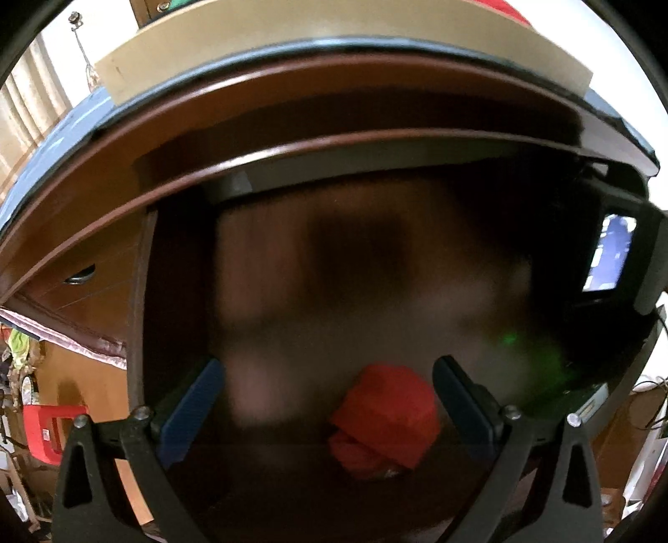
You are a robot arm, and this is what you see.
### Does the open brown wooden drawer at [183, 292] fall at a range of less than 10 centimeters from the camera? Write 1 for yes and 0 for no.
0

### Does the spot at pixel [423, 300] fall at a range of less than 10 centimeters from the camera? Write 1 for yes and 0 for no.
0

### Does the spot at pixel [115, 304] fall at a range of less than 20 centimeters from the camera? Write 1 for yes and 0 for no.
0

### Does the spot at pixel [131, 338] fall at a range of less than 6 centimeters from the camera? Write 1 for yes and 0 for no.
0

